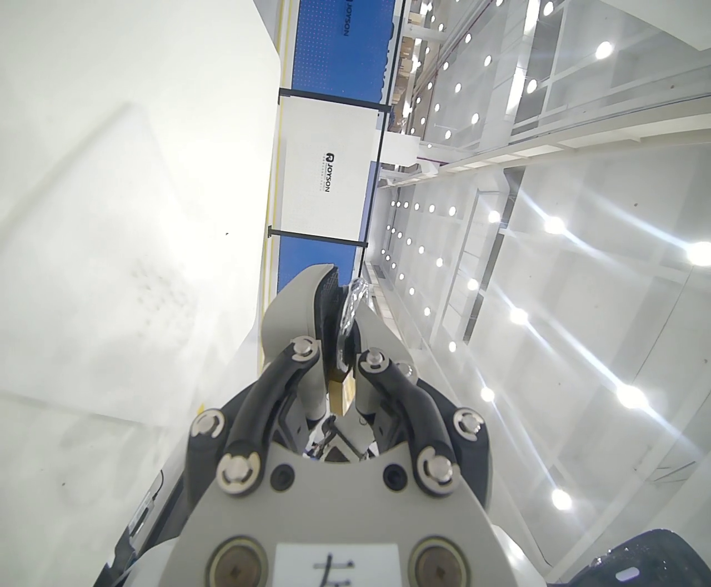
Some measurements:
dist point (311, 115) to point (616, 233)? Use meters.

Around 8.048m.

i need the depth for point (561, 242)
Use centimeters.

Somewhere near 768.7cm.

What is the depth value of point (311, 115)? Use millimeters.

2731mm.

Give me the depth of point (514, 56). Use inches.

Roughly 285.5in.

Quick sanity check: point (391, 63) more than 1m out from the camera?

Yes.

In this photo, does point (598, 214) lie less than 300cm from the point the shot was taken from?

No.

